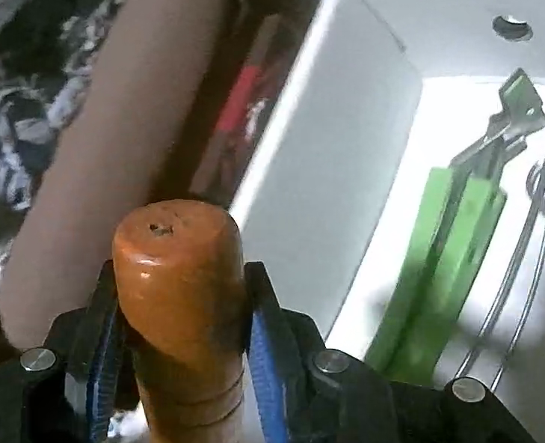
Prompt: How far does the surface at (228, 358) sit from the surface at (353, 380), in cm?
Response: 4

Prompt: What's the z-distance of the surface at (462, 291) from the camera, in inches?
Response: 9

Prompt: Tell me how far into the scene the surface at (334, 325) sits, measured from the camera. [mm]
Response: 270

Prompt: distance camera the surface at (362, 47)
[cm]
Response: 23

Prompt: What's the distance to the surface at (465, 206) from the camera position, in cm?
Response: 22

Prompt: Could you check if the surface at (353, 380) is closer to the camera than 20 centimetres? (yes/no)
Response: yes

